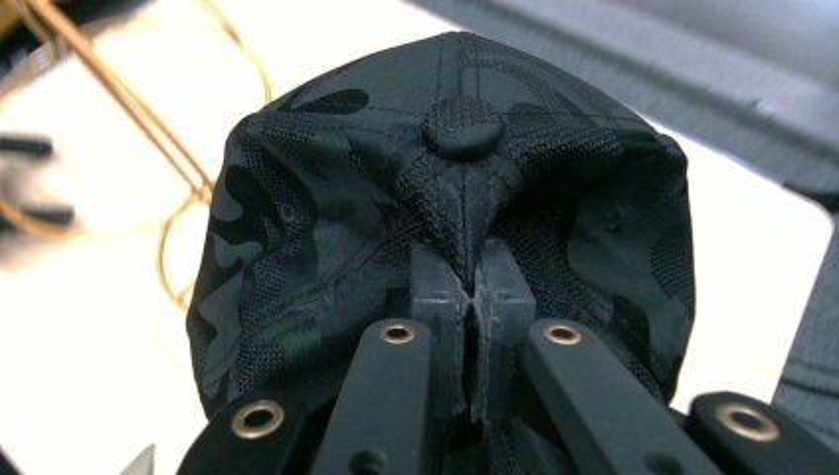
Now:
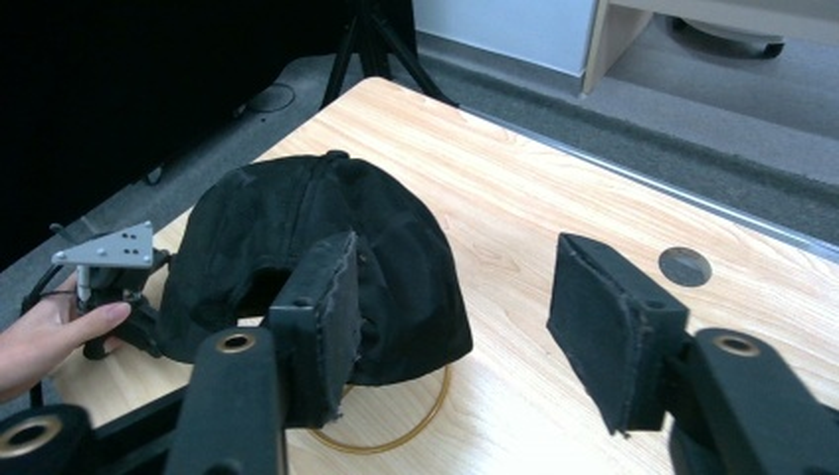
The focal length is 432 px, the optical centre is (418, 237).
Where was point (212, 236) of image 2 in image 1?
moved
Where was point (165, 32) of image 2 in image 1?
out of view
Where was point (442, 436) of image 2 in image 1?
hidden
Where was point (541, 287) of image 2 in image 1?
hidden
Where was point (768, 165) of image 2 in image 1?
[679, 74]
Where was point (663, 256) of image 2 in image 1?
hidden
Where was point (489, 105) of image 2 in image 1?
out of view
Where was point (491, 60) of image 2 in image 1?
out of view
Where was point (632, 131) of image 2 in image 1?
[557, 35]
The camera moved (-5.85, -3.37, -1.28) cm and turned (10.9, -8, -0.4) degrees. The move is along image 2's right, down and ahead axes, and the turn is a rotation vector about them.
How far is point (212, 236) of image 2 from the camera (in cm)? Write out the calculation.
Same point in image 1: it moved, so can't triangulate
Estimated depth: about 22.6 cm
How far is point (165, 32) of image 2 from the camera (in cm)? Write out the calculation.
Same point in image 1: out of view, so can't triangulate
Estimated depth: about 137.6 cm
